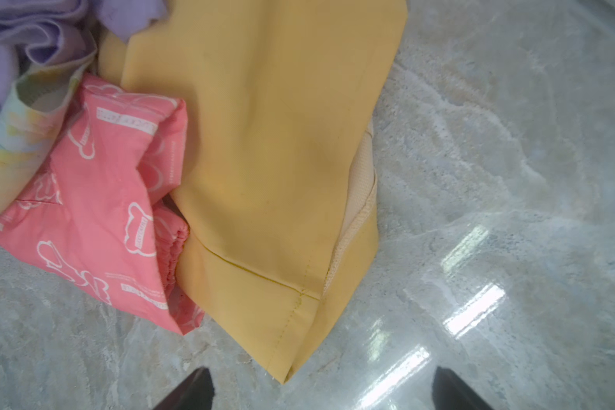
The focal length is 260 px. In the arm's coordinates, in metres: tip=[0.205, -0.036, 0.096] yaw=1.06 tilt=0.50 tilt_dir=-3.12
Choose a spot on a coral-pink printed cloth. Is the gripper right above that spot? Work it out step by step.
Coral-pink printed cloth: pixel (89, 224)
Going straight down, the gripper lands at: (354, 306)
Offset right in the image ≈ -0.155 m
Offset up in the image ≈ 0.053 m
Image right, in the arm's axes = (cos(yaw), sin(yaw)) = (cos(1.06), sin(1.06)) = (0.489, 0.872)
Image up, in the arm's axes = (-sin(yaw), cos(yaw)) = (-0.872, 0.489)
Move = offset right × image right + offset up × image up = -0.155 × (0.489, 0.872) + 0.053 × (-0.872, 0.489) = (-0.122, -0.109) m
Target = tip + move = (0.205, -0.036) + (-0.122, -0.109) = (0.083, -0.145) m
Length of the move = √((-0.122)² + (-0.109)²) = 0.164 m
Lined up (within 0.02 m)? 0.164 ≥ 0.02, so no
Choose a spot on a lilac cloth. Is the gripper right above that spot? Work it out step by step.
Lilac cloth: pixel (34, 30)
Going straight down, the gripper lands at: (354, 306)
Offset right in the image ≈ -0.144 m
Offset up in the image ≈ 0.142 m
Image right, in the arm's axes = (cos(yaw), sin(yaw)) = (cos(1.06), sin(1.06)) = (0.489, 0.872)
Image up, in the arm's axes = (-sin(yaw), cos(yaw)) = (-0.872, 0.489)
Move = offset right × image right + offset up × image up = -0.144 × (0.489, 0.872) + 0.142 × (-0.872, 0.489) = (-0.194, -0.056) m
Target = tip + move = (0.205, -0.036) + (-0.194, -0.056) = (0.011, -0.092) m
Length of the move = √((-0.194)² + (-0.056)²) = 0.202 m
Lined up (within 0.02 m)? 0.202 ≥ 0.02, so no
